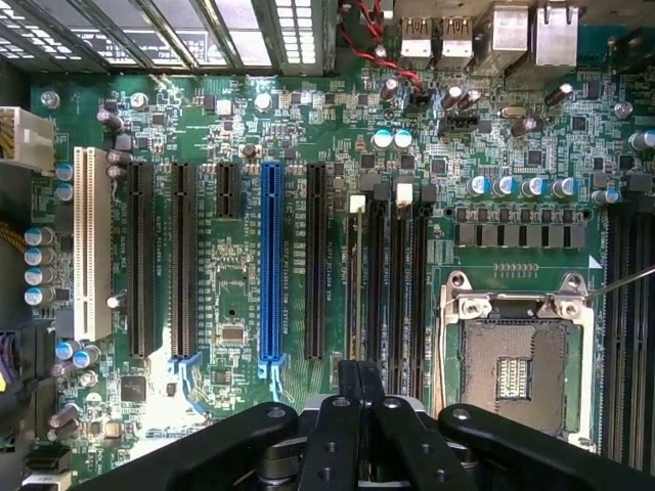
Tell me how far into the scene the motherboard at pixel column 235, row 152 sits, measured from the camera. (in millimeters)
191 millimetres.
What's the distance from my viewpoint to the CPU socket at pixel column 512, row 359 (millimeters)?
191 millimetres.
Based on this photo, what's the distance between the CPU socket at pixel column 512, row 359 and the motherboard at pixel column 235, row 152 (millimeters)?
164 millimetres.
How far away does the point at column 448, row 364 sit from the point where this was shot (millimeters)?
192 millimetres.
